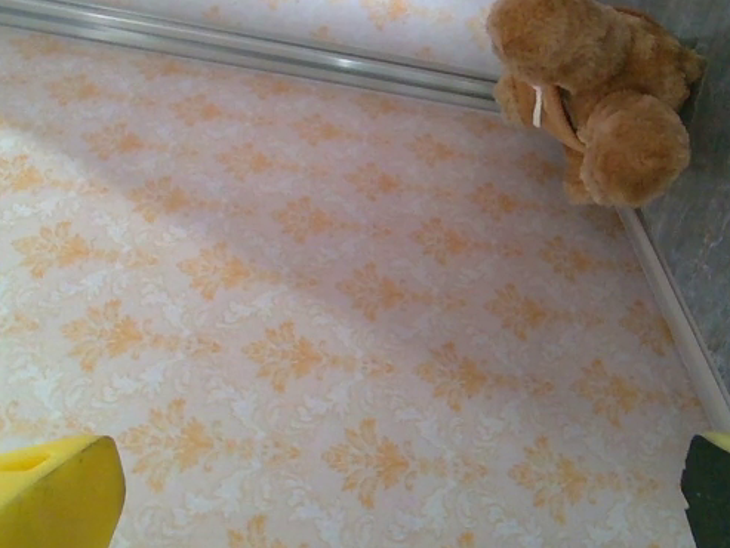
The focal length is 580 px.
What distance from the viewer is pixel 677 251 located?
1.398ft

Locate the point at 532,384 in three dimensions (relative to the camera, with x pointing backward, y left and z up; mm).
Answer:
(-438, -126, -83)

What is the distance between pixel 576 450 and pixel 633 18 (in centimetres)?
31.5

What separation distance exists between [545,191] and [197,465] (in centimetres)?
43.7

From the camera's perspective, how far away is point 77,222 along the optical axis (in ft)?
1.534

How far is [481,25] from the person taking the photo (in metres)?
0.660

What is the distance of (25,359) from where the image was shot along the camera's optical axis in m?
0.382

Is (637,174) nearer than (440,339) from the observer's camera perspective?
Yes

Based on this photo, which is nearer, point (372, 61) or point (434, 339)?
point (434, 339)

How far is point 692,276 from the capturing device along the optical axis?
0.407m

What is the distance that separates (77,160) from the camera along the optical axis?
0.516 meters

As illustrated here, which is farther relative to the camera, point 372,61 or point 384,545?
point 372,61

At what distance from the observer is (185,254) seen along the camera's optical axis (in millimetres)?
466

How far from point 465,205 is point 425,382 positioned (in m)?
0.216

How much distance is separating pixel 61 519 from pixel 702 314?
0.413 meters

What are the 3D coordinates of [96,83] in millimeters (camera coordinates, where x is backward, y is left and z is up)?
(-598, 276, 196)

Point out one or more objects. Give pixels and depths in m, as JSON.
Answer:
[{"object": "teddy bear", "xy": [594, 83], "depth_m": 0.409}]

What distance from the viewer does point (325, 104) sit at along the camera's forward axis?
0.648 m
